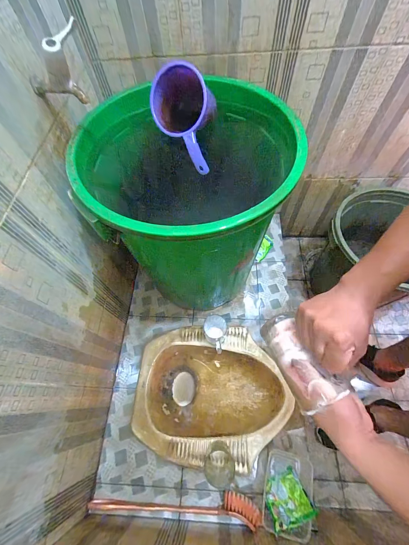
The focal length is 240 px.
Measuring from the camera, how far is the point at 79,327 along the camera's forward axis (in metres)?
0.604

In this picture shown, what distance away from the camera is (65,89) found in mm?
443

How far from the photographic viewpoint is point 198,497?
26.39 inches

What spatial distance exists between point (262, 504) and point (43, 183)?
3.088 ft

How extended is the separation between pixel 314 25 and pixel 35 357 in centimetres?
94.2

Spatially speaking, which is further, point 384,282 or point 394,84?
point 394,84

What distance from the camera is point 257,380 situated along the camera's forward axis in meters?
0.822

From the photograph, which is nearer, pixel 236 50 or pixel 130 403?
pixel 236 50

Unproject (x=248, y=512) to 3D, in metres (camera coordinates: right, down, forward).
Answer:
(0.116, 0.632, 0.633)

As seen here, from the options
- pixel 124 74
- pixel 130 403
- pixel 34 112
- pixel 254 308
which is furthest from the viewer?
pixel 254 308

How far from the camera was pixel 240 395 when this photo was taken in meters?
0.813

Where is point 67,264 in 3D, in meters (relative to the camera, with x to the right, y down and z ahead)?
(-0.318, -0.019, 0.557)

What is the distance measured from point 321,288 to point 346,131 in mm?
660

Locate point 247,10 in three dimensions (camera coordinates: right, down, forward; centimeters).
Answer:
(9.3, -56.7, 52.0)

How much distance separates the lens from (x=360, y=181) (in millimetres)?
929

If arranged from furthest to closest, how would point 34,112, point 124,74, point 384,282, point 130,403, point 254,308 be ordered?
point 254,308 > point 130,403 > point 124,74 > point 34,112 > point 384,282

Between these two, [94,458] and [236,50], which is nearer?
[236,50]

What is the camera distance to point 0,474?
0.402 meters

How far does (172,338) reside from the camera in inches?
32.83

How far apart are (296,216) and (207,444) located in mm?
969

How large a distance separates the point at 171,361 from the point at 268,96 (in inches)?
33.17

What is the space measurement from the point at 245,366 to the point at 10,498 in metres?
0.652

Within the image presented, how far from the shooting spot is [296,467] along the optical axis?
26.45 inches
